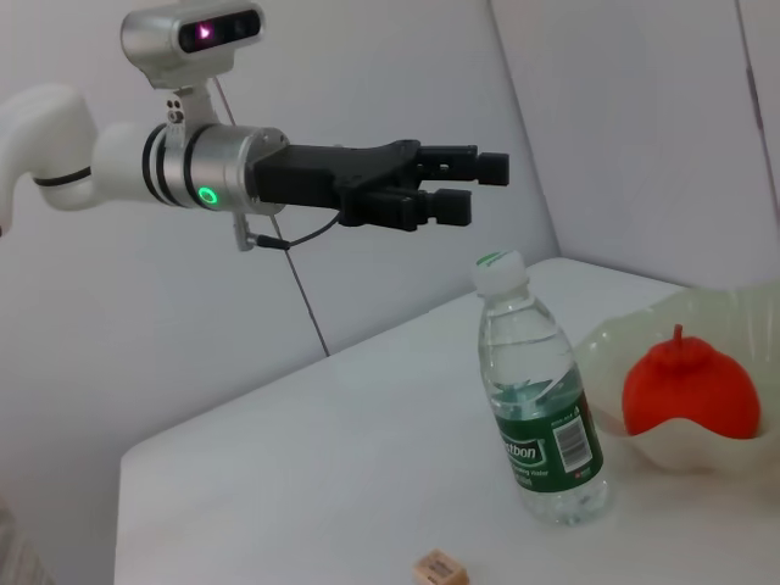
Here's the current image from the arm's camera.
Compute the depth of the bottle in camera coordinates. Use inches. Answer in a sentence.
The distance from the camera to the bottle is 17.7 inches.
need width of the bottle
Use inches. Answer in a sentence.
A gripper closing on the bottle needs an opening of about 2.3 inches.
How long is the bottle, as best you can tell (inches)? Answer in a sentence.
The longest side of the bottle is approximately 7.1 inches.
